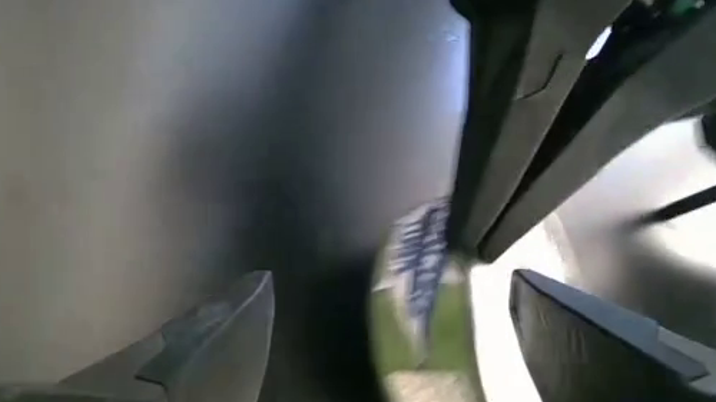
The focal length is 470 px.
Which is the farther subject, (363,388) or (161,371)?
(363,388)

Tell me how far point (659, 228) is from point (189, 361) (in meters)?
0.34

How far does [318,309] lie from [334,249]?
2.3 cm

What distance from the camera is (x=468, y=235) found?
0.12 meters

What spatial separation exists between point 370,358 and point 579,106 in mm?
99

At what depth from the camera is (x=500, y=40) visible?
0.12m

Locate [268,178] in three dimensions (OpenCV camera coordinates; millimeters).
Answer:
(-31, -8, 162)

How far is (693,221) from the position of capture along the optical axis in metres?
0.35

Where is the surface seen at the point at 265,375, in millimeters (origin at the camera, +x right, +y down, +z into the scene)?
(-27, 51, 133)

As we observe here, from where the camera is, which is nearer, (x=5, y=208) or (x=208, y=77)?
(x=5, y=208)

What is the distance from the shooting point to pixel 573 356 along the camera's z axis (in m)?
0.08

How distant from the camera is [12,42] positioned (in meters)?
0.13

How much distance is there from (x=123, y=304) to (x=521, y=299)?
10.0 cm

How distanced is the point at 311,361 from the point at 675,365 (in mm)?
102

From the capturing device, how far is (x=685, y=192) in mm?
364

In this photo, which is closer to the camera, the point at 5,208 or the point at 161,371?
the point at 161,371

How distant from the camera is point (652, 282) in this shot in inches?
10.92

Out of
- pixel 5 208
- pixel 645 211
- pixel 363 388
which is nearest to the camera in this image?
pixel 5 208

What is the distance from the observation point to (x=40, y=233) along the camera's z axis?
4.64 inches

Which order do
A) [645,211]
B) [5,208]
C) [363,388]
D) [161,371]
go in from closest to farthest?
[161,371]
[5,208]
[363,388]
[645,211]

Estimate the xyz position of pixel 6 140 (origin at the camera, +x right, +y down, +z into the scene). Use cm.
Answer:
(-9.4, -1.6, 12.3)

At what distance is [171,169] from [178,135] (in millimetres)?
13

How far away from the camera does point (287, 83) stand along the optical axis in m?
0.19
